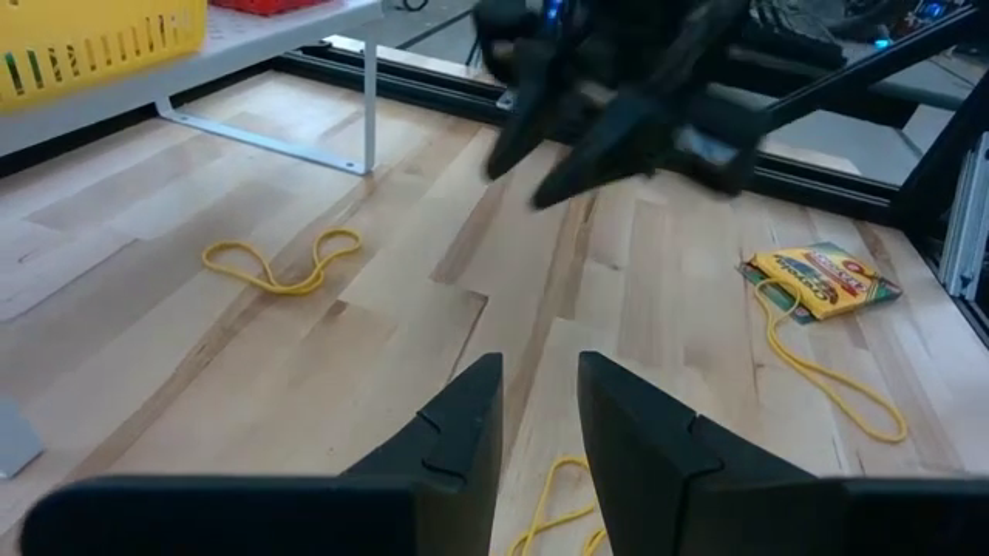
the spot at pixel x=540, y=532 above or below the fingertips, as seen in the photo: below
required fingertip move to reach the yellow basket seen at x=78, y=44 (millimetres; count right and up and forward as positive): -159, 75, 96
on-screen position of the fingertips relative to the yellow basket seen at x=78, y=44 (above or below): below
